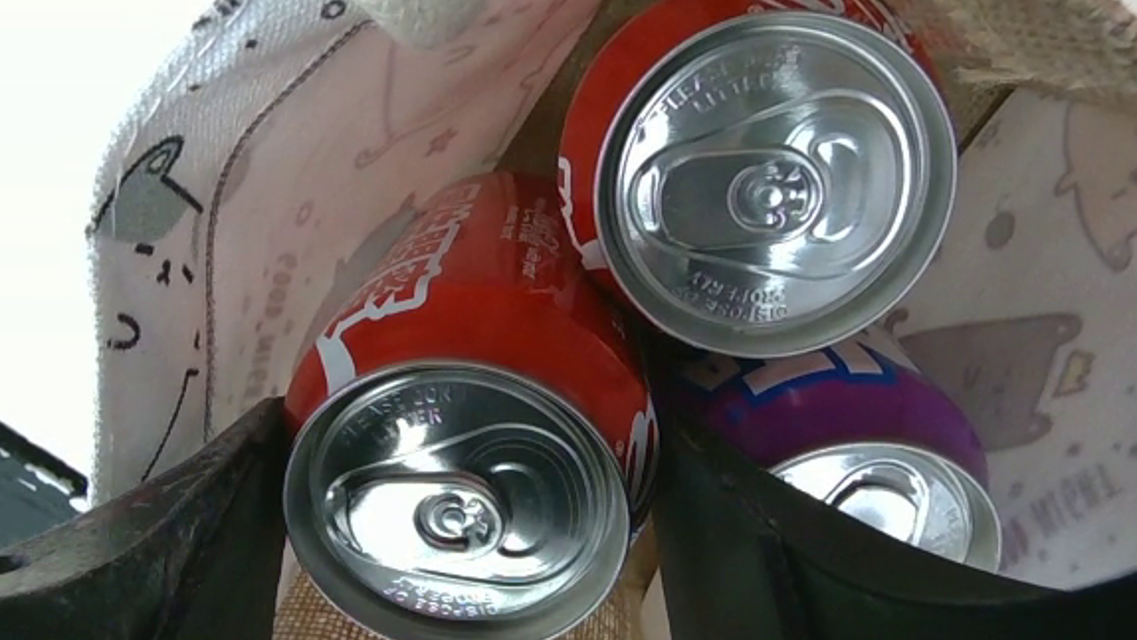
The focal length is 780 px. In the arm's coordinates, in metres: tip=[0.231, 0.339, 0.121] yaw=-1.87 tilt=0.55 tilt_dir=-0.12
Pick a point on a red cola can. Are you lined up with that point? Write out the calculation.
Red cola can: at (474, 464)
Where the gripper would land: (483, 413)
Gap right in the picture ≈ 0.002 m
Gap up in the picture ≈ 0.008 m (measured in the arm's xy plane; from this camera angle, the point appears below the landing spot)
Picture right, in the arm's axes = (cos(yaw), sin(yaw)) = (cos(-1.87), sin(-1.87)) = (-0.295, -0.956)
Picture up, in the arm's axes = (-sin(yaw), cos(yaw)) = (0.956, -0.295)
Move = gap right × picture right + gap up × picture up = 0.002 × (-0.295, -0.956) + 0.008 × (0.956, -0.295) = (0.007, -0.004) m
New position = tip + move = (0.231, 0.339) + (0.007, -0.004) = (0.238, 0.335) m
Length of the move = √(0.007² + (-0.004)²) = 0.008 m
Lined up (within 0.02 m)? 0.008 < 0.02, so yes
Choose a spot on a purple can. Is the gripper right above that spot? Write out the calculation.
Purple can: at (852, 391)
Where the gripper would land: (483, 413)
Gap right in the picture ≈ 0.064 m
Gap up in the picture ≈ 0.012 m
Picture right, in the arm's axes = (cos(yaw), sin(yaw)) = (cos(-1.87), sin(-1.87)) = (-0.295, -0.956)
Picture up, in the arm's axes = (-sin(yaw), cos(yaw)) = (0.956, -0.295)
Move = gap right × picture right + gap up × picture up = 0.064 × (-0.295, -0.956) + 0.012 × (0.956, -0.295) = (-0.007, -0.065) m
New position = tip + move = (0.231, 0.339) + (-0.007, -0.065) = (0.224, 0.274) m
Length of the move = √((-0.007)² + (-0.065)²) = 0.065 m
Lined up (within 0.02 m)? 0.065 ≥ 0.02, so no
